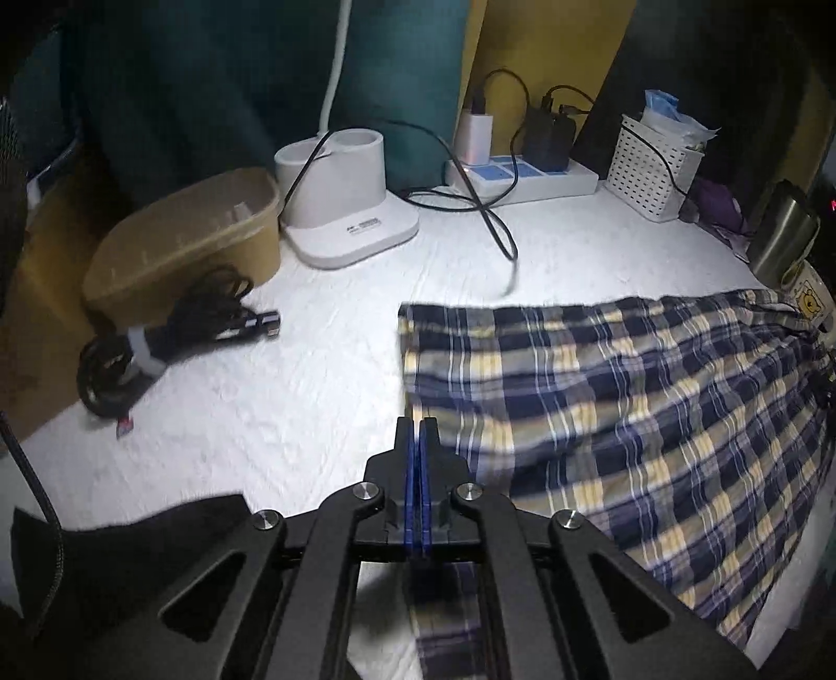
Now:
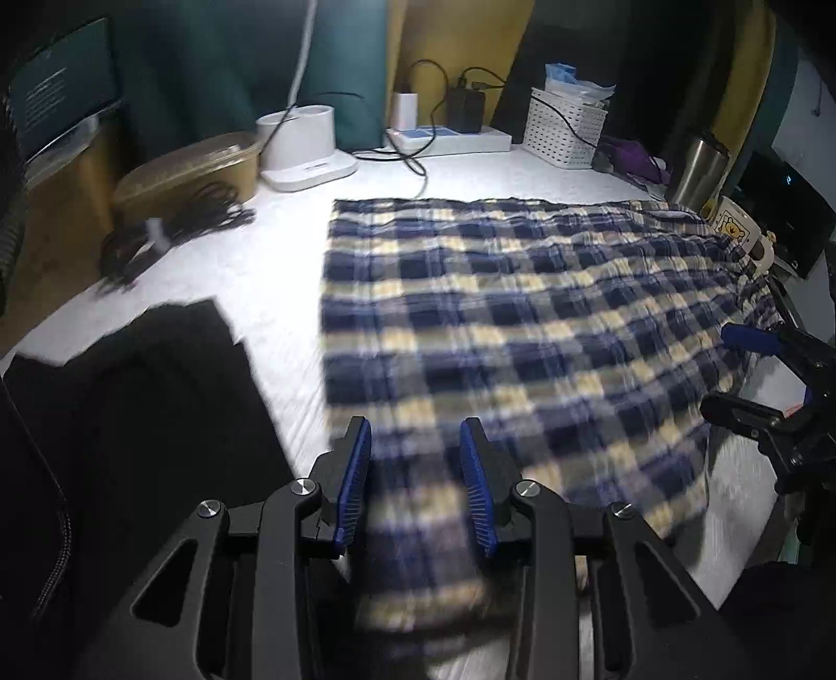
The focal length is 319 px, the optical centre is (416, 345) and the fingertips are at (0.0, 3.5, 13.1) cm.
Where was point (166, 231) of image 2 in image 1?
[155, 350]
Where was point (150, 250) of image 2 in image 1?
[139, 374]
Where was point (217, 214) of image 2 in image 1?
[225, 316]
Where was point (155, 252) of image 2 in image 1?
[146, 376]
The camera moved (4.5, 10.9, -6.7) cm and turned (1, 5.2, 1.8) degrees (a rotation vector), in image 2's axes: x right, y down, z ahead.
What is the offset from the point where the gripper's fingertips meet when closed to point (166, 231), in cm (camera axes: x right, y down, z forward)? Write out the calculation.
Match in image 1: (155, 350)
Lens distortion: too large to triangulate
Estimated depth ≈ 20.1 cm
Right of the camera ≈ -21.7 cm
Down from the camera ≈ -9.9 cm
From the fingertips = (right, down, depth) - fingertips = (-21.7, -9.9, 20.1) - (0.0, 3.5, 13.1) = (-21.7, -13.4, 7.0) cm
If I closed now, would that point be between the fingertips? no
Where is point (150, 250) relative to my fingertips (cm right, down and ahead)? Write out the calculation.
Match in image 1: (139, 374)
Lens distortion: too large to triangulate
Estimated depth ≈ 19.7 cm
Right of the camera ≈ -23.2 cm
Down from the camera ≈ -8.3 cm
From the fingertips = (right, down, depth) - fingertips = (-23.2, -8.3, 19.7) - (0.0, 3.5, 13.1) = (-23.2, -11.8, 6.6) cm
If I closed now, would that point be between the fingertips? no
